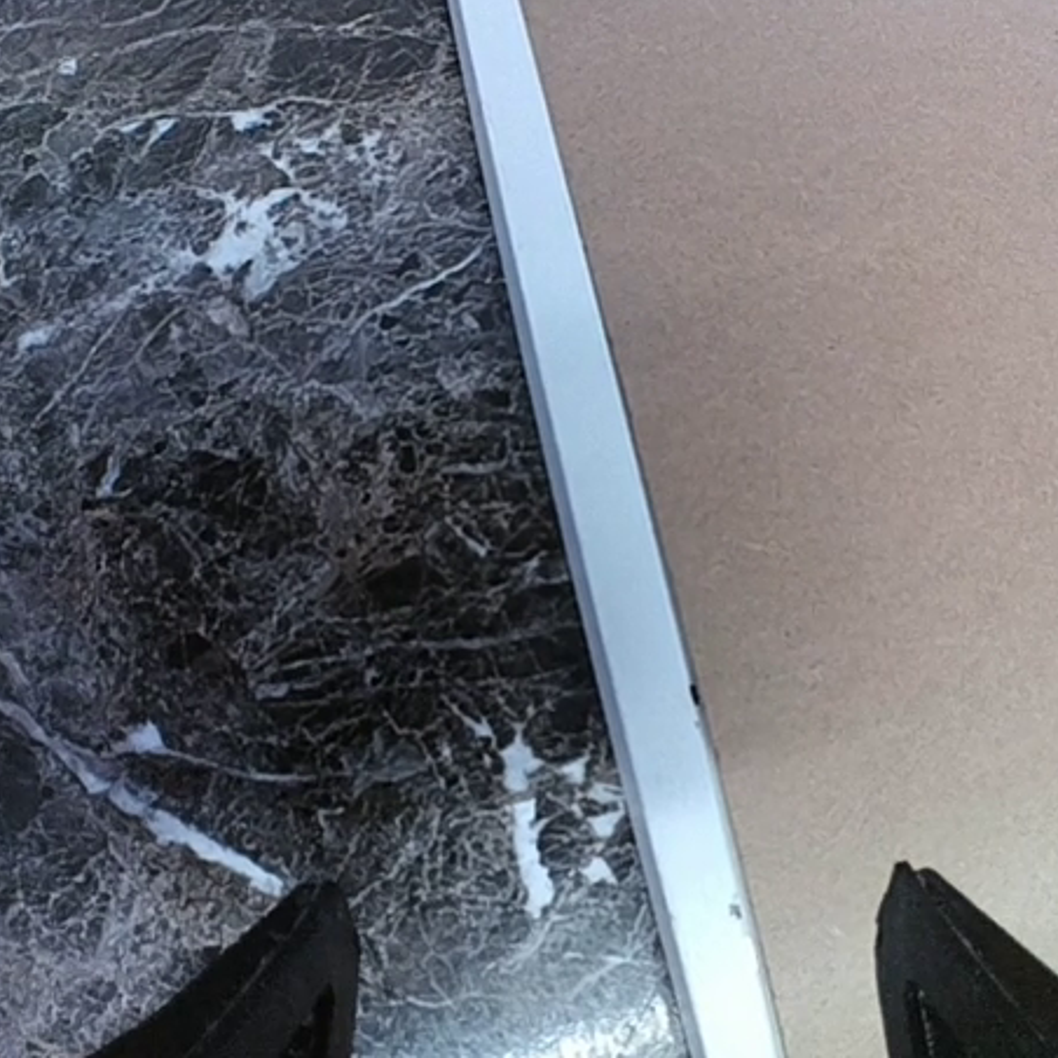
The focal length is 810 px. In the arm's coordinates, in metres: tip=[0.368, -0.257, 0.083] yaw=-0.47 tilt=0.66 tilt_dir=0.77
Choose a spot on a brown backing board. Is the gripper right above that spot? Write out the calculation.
Brown backing board: pixel (977, 268)
Where the gripper would land: (536, 826)
Gap right in the image ≈ 0.114 m
Gap up in the image ≈ 0.132 m
Image right, in the arm's axes = (cos(yaw), sin(yaw)) = (cos(-0.47), sin(-0.47)) = (0.892, -0.453)
Image up, in the arm's axes = (-sin(yaw), cos(yaw)) = (0.453, 0.892)
Move = gap right * image right + gap up * image up = 0.114 * (0.892, -0.453) + 0.132 * (0.453, 0.892) = (0.161, 0.066) m
Target = tip + move = (0.368, -0.257) + (0.161, 0.066) = (0.529, -0.191) m
Length of the move = sqrt(0.161^2 + 0.066^2) = 0.174 m
Lined up (within 0.02 m)? 0.174 >= 0.02, so no
